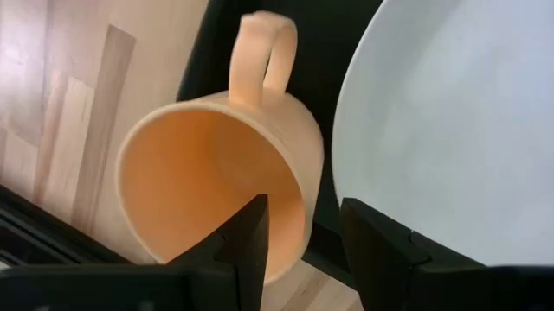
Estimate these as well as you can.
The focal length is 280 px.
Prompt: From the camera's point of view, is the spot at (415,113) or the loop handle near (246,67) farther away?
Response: The spot at (415,113), it's more distant.

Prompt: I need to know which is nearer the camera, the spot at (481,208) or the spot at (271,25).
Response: The spot at (271,25) is nearer the lens.

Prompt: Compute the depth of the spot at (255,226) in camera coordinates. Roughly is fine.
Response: It's 8 centimetres away.

